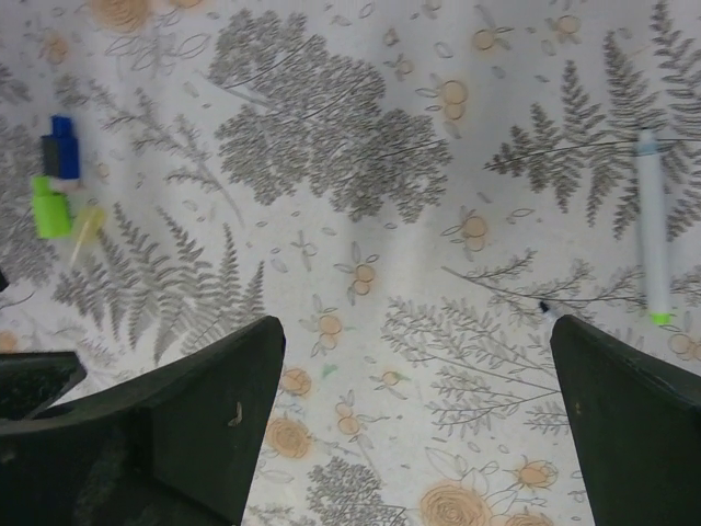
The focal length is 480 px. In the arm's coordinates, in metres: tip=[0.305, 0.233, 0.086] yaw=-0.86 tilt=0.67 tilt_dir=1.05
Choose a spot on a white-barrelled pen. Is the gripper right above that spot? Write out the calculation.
White-barrelled pen: at (655, 260)
Going straight down, the gripper lands at: (463, 265)
Gap right in the image ≈ 0.084 m
Gap up in the image ≈ 0.007 m
Image right, in the arm's axes = (cos(yaw), sin(yaw)) = (cos(-0.86), sin(-0.86)) = (0.652, -0.758)
Image up, in the arm's axes = (-sin(yaw), cos(yaw)) = (0.758, 0.652)
Move = gap right · image right + gap up · image up = 0.084 · (0.652, -0.758) + 0.007 · (0.758, 0.652) = (0.060, -0.059) m
Target = tip + move = (0.305, 0.233) + (0.060, -0.059) = (0.365, 0.174) m
Length of the move = √(0.060² + (-0.059)²) = 0.084 m
Lined up (within 0.02 m)? 0.084 ≥ 0.02, so no
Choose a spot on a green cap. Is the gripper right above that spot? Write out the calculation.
Green cap: at (48, 202)
Going straight down, the gripper lands at: (463, 265)
Gap right in the image ≈ -0.237 m
Gap up in the image ≈ 0.027 m
Image right, in the arm's axes = (cos(yaw), sin(yaw)) = (cos(-0.86), sin(-0.86)) = (0.652, -0.758)
Image up, in the arm's axes = (-sin(yaw), cos(yaw)) = (0.758, 0.652)
Move = gap right · image right + gap up · image up = -0.237 · (0.652, -0.758) + 0.027 · (0.758, 0.652) = (-0.134, 0.197) m
Target = tip + move = (0.305, 0.233) + (-0.134, 0.197) = (0.171, 0.430) m
Length of the move = √((-0.134)² + 0.197²) = 0.238 m
Lined up (within 0.02 m)? 0.238 ≥ 0.02, so no
